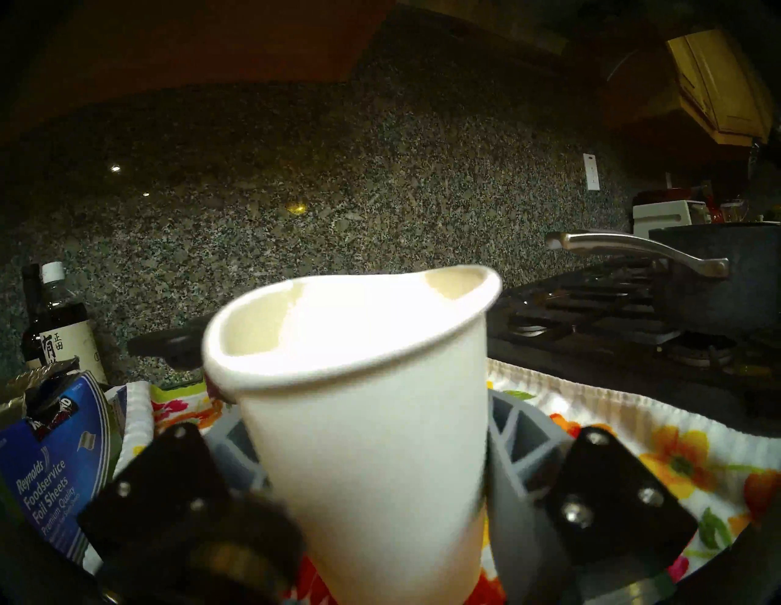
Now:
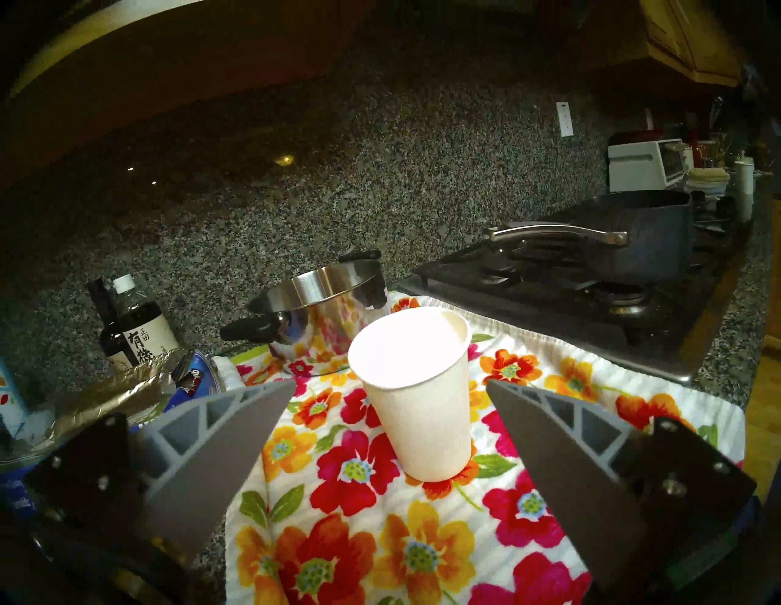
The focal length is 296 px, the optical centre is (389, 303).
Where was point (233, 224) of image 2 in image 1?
[204, 228]
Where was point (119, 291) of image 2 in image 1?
[45, 279]
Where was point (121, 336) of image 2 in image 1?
[39, 339]
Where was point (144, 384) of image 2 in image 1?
[18, 400]
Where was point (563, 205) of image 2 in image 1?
[588, 263]
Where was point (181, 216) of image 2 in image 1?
[142, 208]
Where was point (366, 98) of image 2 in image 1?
[384, 112]
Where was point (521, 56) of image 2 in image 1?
[550, 101]
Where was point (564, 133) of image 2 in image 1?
[590, 187]
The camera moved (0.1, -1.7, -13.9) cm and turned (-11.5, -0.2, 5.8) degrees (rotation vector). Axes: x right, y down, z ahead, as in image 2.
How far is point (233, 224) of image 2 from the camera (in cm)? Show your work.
In image 1: (204, 228)
Lens distortion: too large to triangulate
Estimated depth ≈ 52.4 cm
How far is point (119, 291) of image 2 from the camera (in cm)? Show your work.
In image 1: (45, 279)
Lens distortion: too large to triangulate
Estimated depth ≈ 38.3 cm
